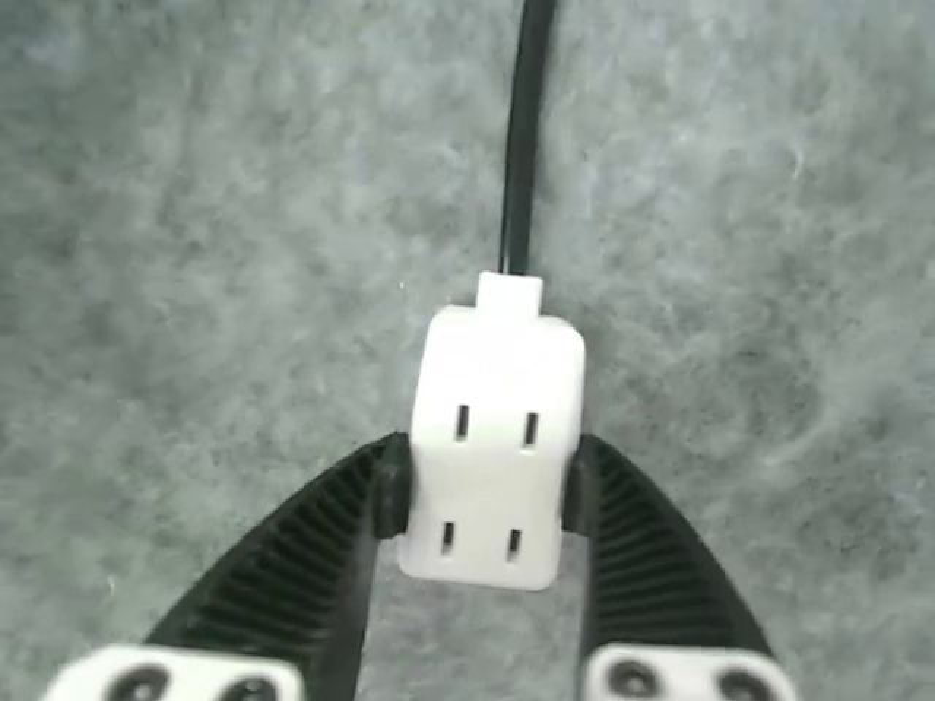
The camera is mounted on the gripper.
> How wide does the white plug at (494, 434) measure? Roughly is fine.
About 1 inch across.
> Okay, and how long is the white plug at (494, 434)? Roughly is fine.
I'd say 2 inches.
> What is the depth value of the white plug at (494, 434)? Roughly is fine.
I'd estimate 5 inches.
